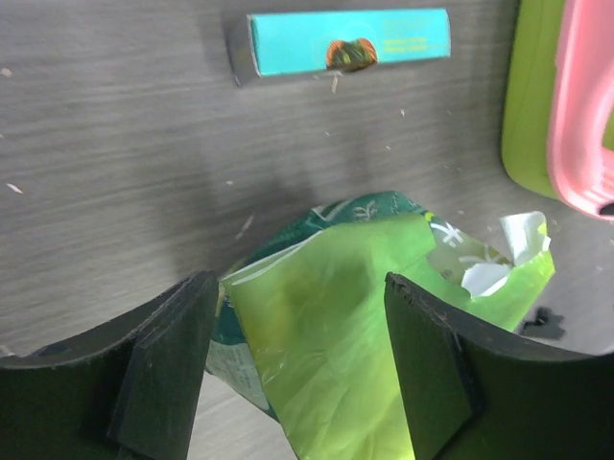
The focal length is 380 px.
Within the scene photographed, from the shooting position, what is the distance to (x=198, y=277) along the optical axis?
0.446ft

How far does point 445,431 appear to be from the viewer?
0.086 metres

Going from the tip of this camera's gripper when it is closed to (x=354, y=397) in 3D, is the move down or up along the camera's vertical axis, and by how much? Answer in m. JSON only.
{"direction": "down", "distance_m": 0.046}

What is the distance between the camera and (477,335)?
79 mm

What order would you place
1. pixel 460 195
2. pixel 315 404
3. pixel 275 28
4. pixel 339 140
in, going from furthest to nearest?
1. pixel 460 195
2. pixel 339 140
3. pixel 275 28
4. pixel 315 404

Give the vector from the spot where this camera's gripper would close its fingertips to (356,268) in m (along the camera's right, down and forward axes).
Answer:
(0.023, -0.003, 0.007)

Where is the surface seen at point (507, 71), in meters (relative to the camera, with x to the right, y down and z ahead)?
(0.236, -0.189, 0.439)

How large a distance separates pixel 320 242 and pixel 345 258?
0.014 m

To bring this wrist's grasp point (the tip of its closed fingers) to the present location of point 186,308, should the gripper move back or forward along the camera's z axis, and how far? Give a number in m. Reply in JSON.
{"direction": "back", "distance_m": 0.038}

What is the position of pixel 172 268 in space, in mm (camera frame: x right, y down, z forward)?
(-107, 29, 298)

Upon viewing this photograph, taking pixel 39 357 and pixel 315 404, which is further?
pixel 315 404

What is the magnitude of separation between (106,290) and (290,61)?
216 millimetres

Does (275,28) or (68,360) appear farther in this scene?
(275,28)

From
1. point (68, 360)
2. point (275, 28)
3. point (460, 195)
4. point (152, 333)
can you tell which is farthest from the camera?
point (460, 195)

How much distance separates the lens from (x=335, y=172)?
353mm

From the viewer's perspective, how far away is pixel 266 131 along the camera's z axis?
0.318m

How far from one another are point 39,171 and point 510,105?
1.509 ft

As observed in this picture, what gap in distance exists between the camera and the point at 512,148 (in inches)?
16.82

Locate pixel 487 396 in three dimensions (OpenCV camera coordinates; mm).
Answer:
(32, 29, 66)

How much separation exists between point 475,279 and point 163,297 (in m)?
0.162

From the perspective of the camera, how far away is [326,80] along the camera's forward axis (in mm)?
337

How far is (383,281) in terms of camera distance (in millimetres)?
166

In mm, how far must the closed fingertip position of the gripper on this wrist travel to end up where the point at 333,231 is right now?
24

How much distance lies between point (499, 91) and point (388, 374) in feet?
1.330

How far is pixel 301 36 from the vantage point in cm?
27.1

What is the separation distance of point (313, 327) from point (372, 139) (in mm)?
268

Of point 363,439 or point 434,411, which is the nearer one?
point 434,411
